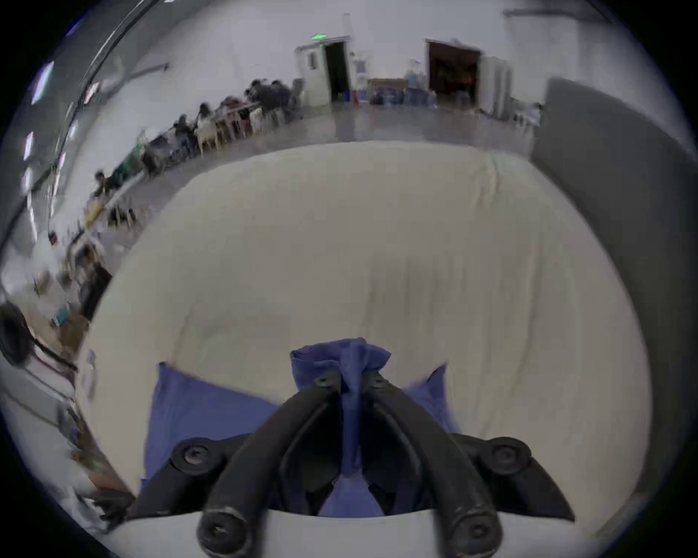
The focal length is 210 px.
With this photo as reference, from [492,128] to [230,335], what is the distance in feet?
16.90

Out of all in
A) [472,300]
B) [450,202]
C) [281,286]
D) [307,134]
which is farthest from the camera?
[307,134]

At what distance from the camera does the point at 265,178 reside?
742mm

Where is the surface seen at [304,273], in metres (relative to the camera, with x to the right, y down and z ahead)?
(-0.088, -0.011, 0.409)

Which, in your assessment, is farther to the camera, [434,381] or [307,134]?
[307,134]

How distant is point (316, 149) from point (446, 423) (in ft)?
3.53

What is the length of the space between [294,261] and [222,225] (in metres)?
0.35

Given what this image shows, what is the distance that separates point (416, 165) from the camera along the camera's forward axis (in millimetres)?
649

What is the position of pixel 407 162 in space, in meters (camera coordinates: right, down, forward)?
(0.211, -0.423, 0.669)

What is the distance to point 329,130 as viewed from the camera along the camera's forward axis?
9.768ft

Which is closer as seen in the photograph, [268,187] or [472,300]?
[472,300]

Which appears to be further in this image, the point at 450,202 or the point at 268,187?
the point at 268,187

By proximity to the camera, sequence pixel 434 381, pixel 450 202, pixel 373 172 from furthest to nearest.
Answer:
pixel 373 172
pixel 450 202
pixel 434 381

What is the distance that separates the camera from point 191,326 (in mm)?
370

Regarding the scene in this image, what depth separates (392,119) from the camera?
10.431 feet

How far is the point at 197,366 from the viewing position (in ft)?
1.03

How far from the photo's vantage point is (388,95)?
3.99 metres

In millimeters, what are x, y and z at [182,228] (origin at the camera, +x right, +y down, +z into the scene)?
(-656, -199, 643)

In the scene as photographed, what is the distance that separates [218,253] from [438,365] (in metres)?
0.56

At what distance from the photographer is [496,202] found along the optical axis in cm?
47.7

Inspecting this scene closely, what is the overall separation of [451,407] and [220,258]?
58.3 centimetres

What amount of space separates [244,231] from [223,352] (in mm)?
345

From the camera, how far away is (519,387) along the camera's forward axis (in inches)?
8.55
